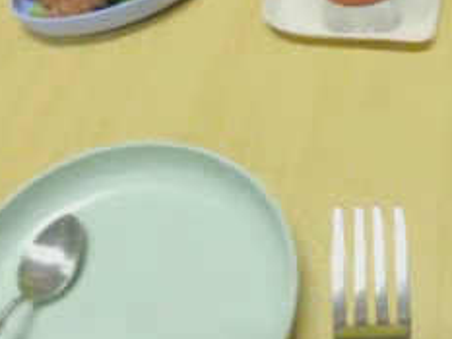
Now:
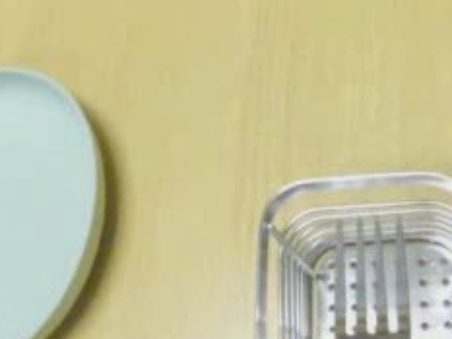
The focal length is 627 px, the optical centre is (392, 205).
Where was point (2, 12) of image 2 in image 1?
[157, 89]
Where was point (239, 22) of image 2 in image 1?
[430, 143]
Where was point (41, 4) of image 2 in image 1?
[204, 89]
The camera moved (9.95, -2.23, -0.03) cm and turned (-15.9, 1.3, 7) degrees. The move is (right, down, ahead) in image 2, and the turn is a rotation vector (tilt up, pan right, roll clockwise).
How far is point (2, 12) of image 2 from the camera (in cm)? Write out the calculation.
Match in image 1: (157, 89)
Lens distortion: too large to triangulate
Depth by eye ≈ 40.0 cm
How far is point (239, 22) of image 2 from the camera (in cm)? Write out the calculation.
Match in image 1: (430, 143)
Lens distortion: too large to triangulate
Depth by eye ≈ 37.3 cm
